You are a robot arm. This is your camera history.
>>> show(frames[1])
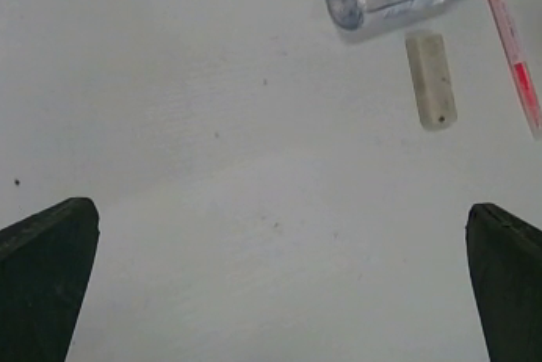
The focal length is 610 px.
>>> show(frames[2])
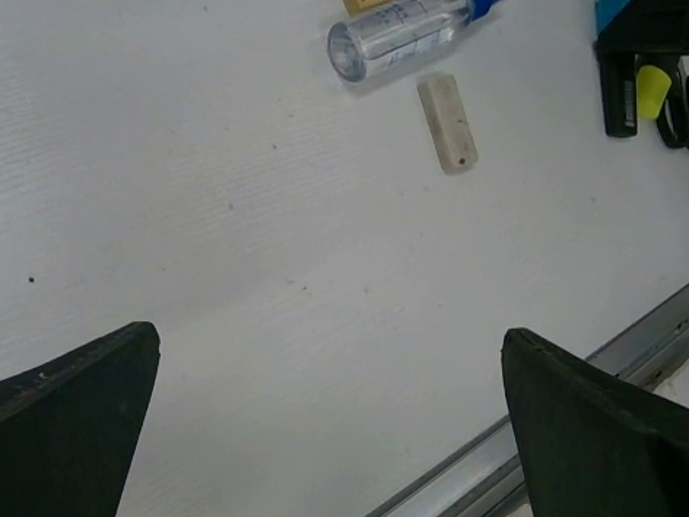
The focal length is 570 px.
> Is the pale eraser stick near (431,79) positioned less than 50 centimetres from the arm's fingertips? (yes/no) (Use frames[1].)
yes
